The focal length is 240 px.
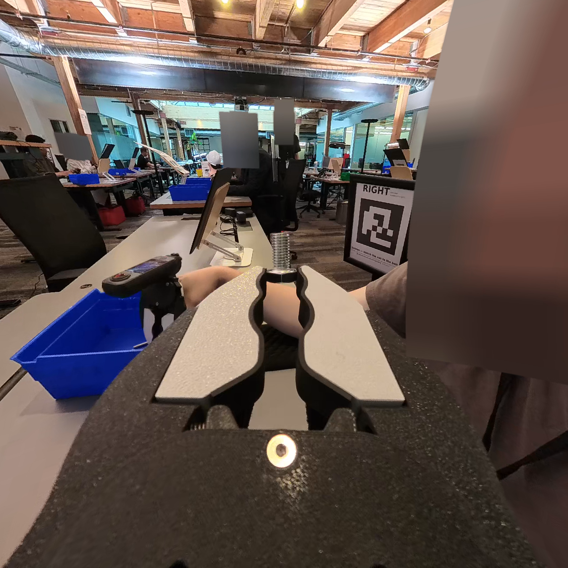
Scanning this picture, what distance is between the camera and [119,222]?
14.018 ft

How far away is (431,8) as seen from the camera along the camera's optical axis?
366.4cm

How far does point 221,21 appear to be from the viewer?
433.8 centimetres

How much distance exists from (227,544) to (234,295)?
2.93 inches

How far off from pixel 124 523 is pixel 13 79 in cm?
796.8

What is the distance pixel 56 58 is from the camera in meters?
4.325

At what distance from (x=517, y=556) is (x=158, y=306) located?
0.454 m

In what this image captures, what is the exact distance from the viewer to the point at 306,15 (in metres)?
4.388

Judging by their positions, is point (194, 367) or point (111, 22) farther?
point (111, 22)

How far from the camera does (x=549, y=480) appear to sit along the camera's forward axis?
0.747 feet

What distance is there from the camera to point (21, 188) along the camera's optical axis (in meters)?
1.080

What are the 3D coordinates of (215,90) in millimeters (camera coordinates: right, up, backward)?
(-1424, 4042, -4975)

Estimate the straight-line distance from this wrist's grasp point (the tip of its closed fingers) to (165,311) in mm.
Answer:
369

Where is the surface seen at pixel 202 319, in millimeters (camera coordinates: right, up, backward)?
(-30, -13, -88)

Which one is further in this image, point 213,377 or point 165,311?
point 165,311

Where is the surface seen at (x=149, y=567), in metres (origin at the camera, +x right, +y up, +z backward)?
(-0.020, -0.043, -0.036)

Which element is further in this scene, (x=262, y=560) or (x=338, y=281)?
(x=338, y=281)

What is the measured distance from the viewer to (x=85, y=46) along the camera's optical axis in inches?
160.94

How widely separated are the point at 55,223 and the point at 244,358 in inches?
63.61

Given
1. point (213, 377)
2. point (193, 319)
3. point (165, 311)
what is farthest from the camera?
point (165, 311)

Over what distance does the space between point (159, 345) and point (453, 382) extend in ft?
1.292

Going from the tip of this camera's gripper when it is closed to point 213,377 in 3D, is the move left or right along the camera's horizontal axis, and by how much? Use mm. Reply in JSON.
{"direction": "left", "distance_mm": 19}

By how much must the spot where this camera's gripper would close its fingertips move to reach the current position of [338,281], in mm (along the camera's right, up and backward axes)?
(548, 14, -2232)

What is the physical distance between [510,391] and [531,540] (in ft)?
0.452

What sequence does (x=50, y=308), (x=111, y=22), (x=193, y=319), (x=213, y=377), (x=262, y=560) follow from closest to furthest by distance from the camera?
(x=262, y=560) < (x=213, y=377) < (x=193, y=319) < (x=50, y=308) < (x=111, y=22)

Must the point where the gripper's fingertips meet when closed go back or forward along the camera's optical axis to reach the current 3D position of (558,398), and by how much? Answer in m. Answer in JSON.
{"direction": "forward", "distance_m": 0.086}

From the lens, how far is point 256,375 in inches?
2.76
